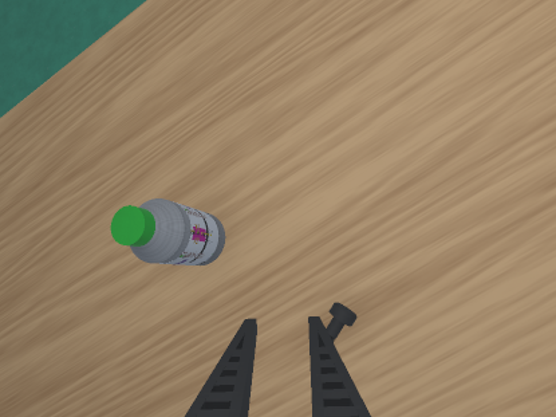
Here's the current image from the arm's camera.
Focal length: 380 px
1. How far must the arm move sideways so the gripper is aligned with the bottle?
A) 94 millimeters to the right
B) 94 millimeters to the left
B
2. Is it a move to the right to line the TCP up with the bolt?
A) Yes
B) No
A
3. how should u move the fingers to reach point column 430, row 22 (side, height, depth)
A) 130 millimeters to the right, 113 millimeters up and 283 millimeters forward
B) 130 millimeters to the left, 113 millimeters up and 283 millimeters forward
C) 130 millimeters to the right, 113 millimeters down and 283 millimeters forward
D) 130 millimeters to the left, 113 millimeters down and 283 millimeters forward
A
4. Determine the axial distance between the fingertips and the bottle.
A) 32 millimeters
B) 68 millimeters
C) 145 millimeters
C
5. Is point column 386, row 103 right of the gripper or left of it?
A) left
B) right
B
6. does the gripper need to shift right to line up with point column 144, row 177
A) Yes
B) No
B
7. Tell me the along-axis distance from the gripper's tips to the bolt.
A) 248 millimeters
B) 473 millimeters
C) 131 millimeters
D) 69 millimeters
C
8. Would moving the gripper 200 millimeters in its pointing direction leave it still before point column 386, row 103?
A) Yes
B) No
A
